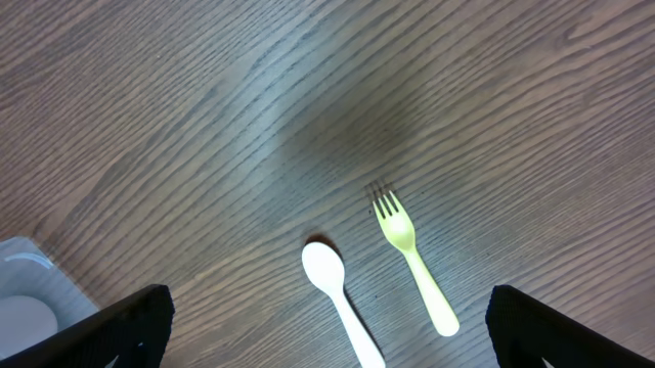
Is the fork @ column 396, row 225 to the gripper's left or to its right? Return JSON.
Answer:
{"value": "right"}
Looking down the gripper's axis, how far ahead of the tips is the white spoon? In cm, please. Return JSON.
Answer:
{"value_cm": 16.5}
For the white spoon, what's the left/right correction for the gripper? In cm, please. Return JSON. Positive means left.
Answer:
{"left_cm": 0.4}
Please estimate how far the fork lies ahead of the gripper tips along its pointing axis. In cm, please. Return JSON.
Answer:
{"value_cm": 17.0}
